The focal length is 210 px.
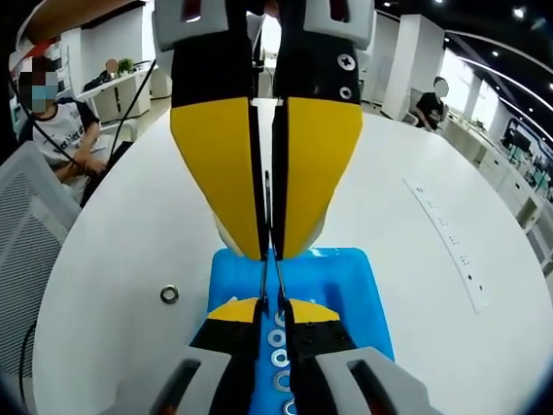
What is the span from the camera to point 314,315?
0.085 metres

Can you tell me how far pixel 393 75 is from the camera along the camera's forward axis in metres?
3.007

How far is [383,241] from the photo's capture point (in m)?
0.238

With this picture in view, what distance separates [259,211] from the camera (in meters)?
0.060

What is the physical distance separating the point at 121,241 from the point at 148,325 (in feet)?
0.368

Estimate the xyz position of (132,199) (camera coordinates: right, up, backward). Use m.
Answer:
(-0.208, 0.011, -0.245)

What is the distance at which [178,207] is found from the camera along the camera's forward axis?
24.5cm

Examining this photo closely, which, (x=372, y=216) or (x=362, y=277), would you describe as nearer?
(x=362, y=277)

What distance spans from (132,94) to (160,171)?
335.1 cm

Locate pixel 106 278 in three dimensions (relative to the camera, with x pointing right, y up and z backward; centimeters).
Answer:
(-18.5, -7.8, -15.7)

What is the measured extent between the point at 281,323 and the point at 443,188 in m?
0.460

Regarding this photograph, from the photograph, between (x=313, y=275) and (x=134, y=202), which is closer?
(x=313, y=275)

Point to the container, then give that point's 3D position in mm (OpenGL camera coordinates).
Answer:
[352, 291], at (65, -72, -159)

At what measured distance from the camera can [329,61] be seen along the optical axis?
46mm

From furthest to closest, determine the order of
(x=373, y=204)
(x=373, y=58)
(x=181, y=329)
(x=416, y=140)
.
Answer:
(x=373, y=58)
(x=416, y=140)
(x=373, y=204)
(x=181, y=329)

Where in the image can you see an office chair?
(12, 233)

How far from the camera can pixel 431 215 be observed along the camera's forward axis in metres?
0.285

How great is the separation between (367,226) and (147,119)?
328.7 cm

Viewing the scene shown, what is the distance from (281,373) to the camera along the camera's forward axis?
123 millimetres

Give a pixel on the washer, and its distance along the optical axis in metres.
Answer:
(169,294), 0.163 metres
